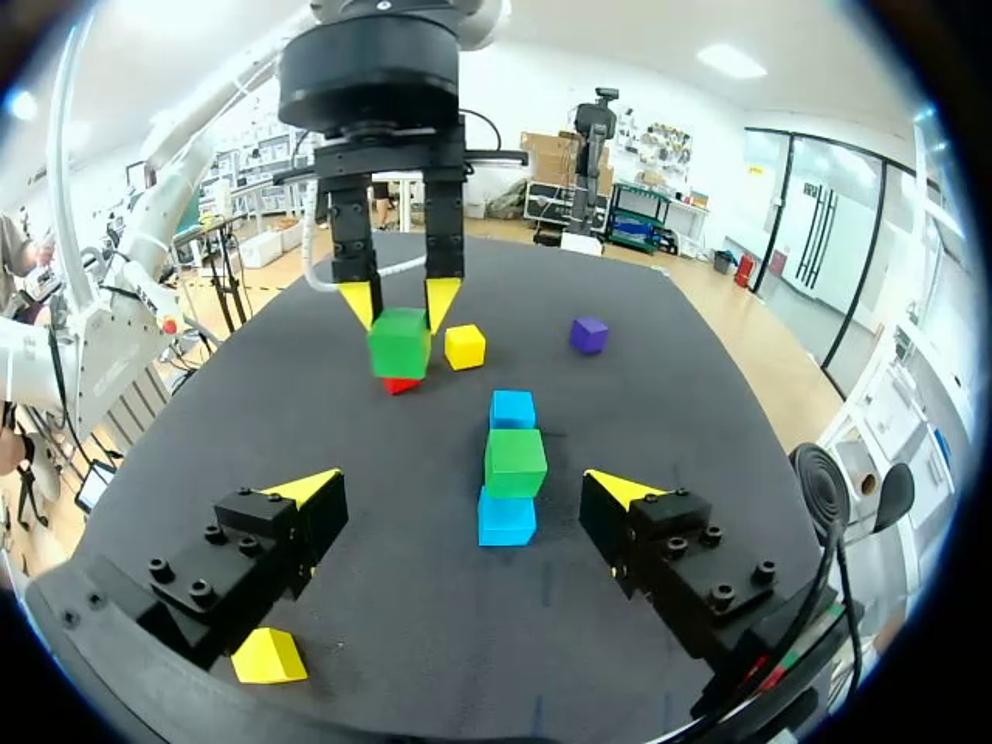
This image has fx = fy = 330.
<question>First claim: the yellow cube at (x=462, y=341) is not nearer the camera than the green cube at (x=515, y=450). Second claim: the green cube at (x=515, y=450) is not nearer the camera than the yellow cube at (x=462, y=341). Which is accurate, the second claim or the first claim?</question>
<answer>The first claim.</answer>
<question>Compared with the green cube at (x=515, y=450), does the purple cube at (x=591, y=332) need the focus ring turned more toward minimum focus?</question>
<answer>No.</answer>
